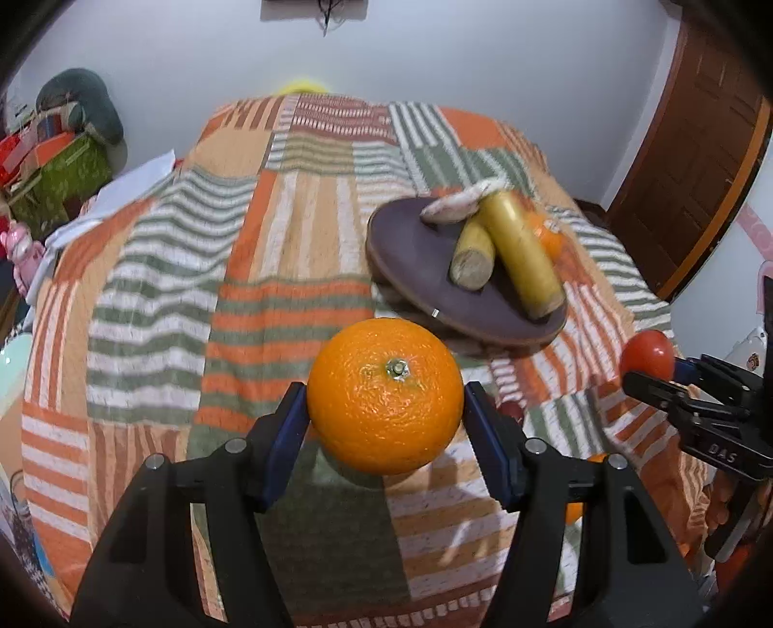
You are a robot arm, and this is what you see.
Check whether the width of the large orange @ <385, 384> is under 8 centimetres.
Answer: yep
Distance between the patterned cloth @ <181, 317> and the large orange @ <385, 384> please
Give it in centimetres. Number only.
Answer: 15.4
Which sits further from the lens, the large orange @ <385, 384> or the patterned cloth @ <181, 317>?
Answer: patterned cloth
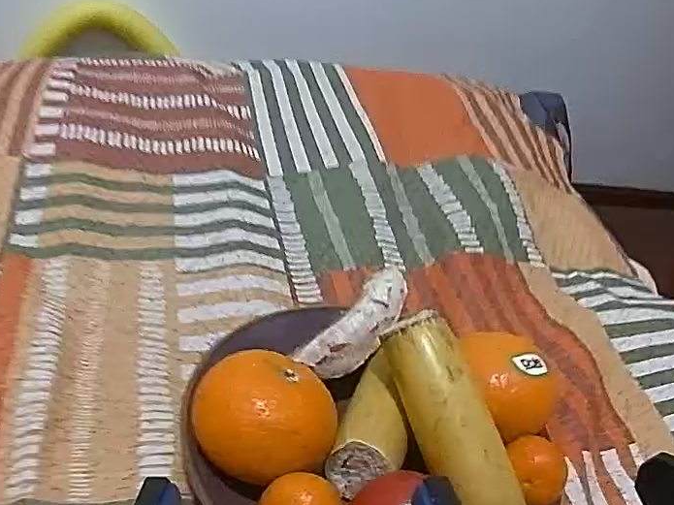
Check whether the width of the orange @ <263, 418> is under 2 centimetres.
Answer: nope
Distance between the long yellow fruit @ <457, 440> and the orange @ <263, 418> please
Give it in centimetres. Number only.
Answer: 8.1
